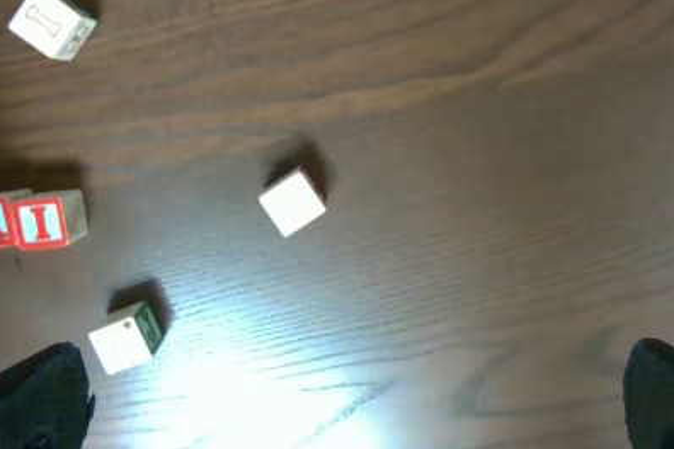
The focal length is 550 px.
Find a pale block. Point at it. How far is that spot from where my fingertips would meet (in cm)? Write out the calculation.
Where the fingertips would meet: at (346, 384), depth ≈ 9.5 cm
Pale block: at (126, 339), depth ≈ 34.0 cm
Ahead = object depth - fingertip depth = 34.0 - 9.5 = 24.5 cm
Right of the fingertips ≈ -13.6 cm
Down from the fingertips ≈ 6.3 cm
Distance = √(ahead² + right² + down²) = √(24.5² + (-13.6)² + 6.3²) = 28.7 cm
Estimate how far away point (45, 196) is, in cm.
33.0
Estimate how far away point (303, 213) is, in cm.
33.5
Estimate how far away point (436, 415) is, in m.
0.390
